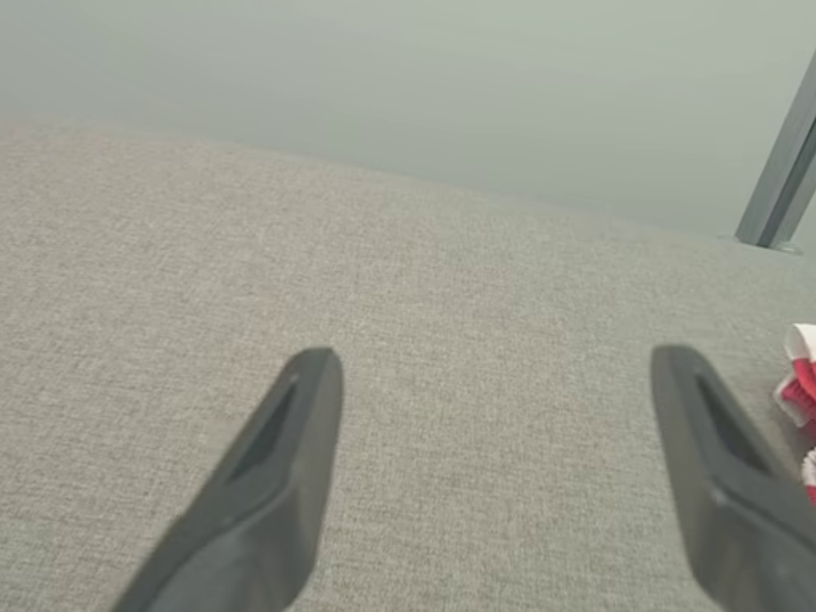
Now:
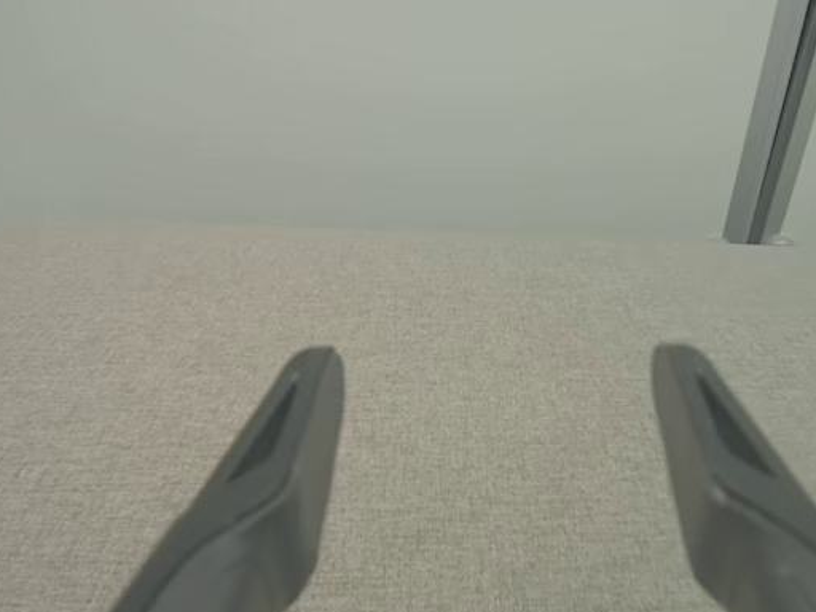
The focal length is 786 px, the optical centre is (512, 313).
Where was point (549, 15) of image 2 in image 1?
out of view
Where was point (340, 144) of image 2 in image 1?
[380, 83]
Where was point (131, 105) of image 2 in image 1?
[179, 11]
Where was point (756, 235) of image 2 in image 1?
[767, 238]
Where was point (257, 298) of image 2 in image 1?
[304, 229]
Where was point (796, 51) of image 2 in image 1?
out of view
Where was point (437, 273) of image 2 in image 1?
[476, 231]
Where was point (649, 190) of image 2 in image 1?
[673, 178]
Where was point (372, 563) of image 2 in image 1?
[408, 497]
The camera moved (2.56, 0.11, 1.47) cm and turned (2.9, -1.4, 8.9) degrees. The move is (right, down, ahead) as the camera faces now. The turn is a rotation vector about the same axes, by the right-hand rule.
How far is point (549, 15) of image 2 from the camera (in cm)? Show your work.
In image 1: out of view, so can't triangulate
Depth by eye ≈ 68.3 cm
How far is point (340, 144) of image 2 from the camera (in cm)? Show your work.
In image 1: (380, 83)
Lens distortion: small
With the camera's turn undone = (380, 83) rotated by (-2.9, 1.4, -8.9) degrees = (371, 148)
Shift in x = 371 - 340 = 31 px
Pixels from centre = 371 - 512 = -141 px
Depth = (focal length × move right - pixels from centre × move ahead) / shift = (786 × 2.56 - (-141) × 1.47) / 31 = (2012.16 - (-207.27)) / 31 = 2219.43 / 31 = 71.6 cm
